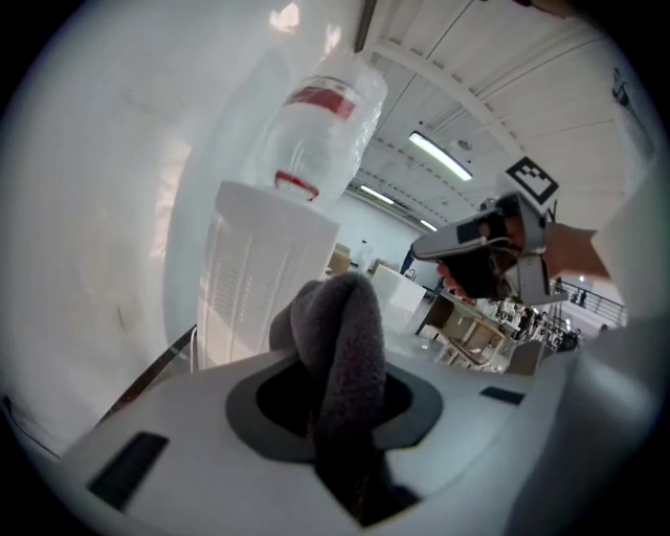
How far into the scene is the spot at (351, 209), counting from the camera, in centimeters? 491.4 centimeters
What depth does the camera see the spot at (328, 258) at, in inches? 12.6 inches
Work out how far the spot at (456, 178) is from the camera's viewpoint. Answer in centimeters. 235.8 centimeters
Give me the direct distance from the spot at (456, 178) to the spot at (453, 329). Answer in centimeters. 273.4 centimeters
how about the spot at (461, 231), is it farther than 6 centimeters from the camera Yes
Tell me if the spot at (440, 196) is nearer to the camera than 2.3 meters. No
